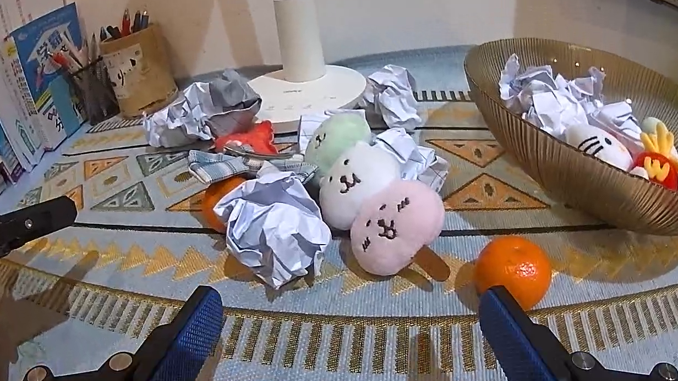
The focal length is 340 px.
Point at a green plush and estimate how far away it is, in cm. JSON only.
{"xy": [337, 134], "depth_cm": 20.8}
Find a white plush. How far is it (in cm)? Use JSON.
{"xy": [357, 183], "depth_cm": 18.5}
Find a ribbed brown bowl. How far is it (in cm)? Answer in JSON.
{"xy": [592, 186], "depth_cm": 14.6}
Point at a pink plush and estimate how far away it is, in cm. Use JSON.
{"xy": [395, 224], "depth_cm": 16.4}
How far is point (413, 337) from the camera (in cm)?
15.1
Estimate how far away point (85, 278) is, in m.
0.189
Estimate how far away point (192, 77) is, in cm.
46.2
